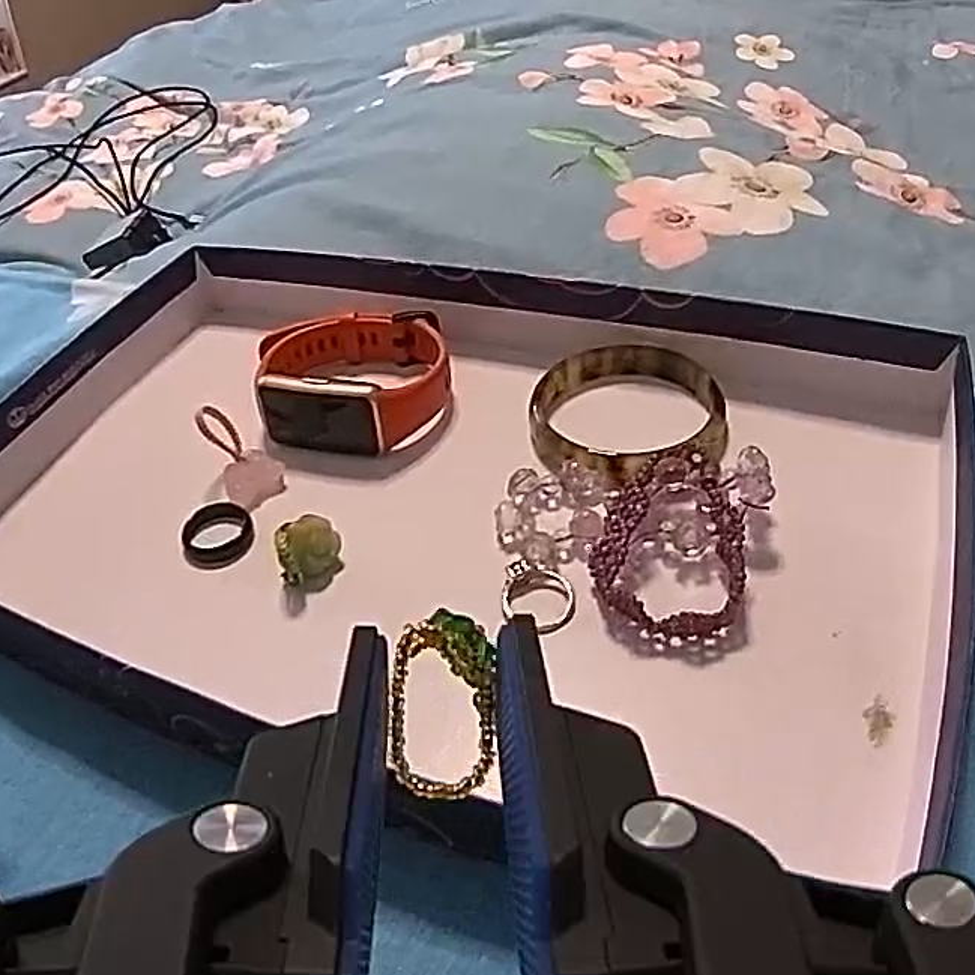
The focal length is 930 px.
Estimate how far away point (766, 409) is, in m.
0.284
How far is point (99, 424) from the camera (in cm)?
33.2
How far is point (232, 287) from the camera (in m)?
0.373
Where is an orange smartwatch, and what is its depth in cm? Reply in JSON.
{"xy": [308, 407], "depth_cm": 28.9}
